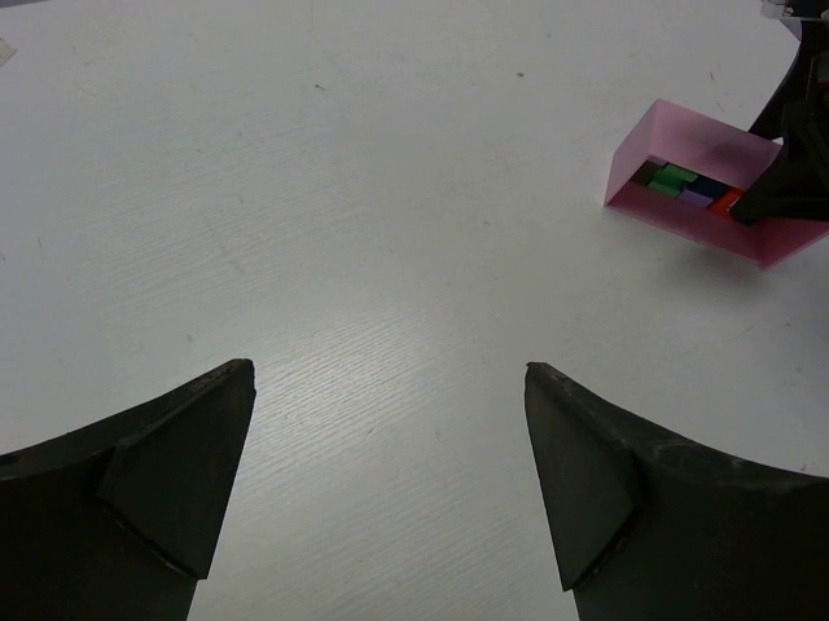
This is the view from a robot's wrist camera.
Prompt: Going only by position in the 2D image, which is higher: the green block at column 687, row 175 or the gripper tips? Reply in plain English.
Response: The green block at column 687, row 175 is higher in the 2D image.

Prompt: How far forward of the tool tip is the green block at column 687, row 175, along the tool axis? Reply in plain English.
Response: In the gripper's forward direction, the gap from the tips to the green block at column 687, row 175 measures 29.5 cm.

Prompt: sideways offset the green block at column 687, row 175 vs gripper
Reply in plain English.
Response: The left-right offset of the green block at column 687, row 175 with respect to the end effector is 25.1 cm to the right.

